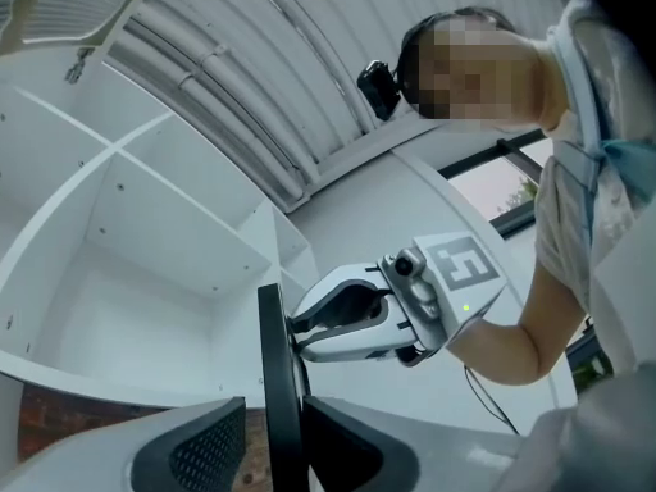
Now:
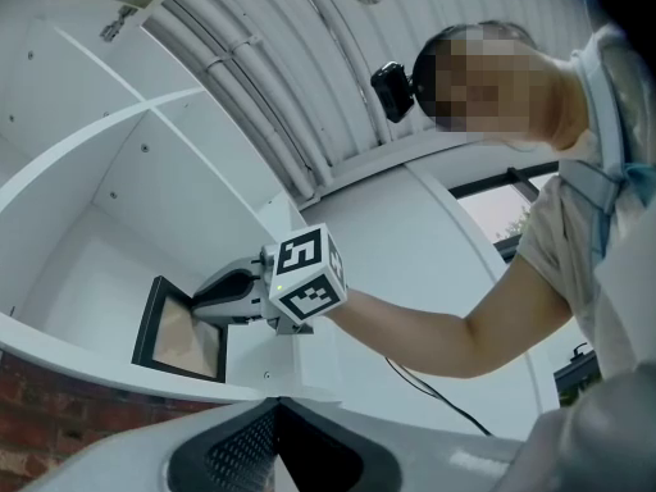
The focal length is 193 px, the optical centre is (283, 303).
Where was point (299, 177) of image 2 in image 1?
[286, 179]
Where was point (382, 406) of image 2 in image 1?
[390, 399]
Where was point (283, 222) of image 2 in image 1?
[268, 232]
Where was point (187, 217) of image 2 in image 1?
[171, 242]
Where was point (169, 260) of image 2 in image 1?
[162, 282]
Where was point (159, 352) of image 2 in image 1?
moved
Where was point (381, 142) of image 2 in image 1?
[364, 132]
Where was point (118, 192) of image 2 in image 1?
[106, 228]
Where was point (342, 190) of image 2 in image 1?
[331, 185]
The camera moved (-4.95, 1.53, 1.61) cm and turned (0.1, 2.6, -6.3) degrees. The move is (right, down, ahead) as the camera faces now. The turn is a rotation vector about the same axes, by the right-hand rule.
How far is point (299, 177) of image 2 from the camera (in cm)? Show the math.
In image 1: (286, 179)
Lens distortion: too large to triangulate
Estimated depth ≈ 115.1 cm
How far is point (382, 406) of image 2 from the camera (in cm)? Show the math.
In image 1: (390, 399)
Lens distortion: too large to triangulate
Estimated depth ≈ 76.9 cm
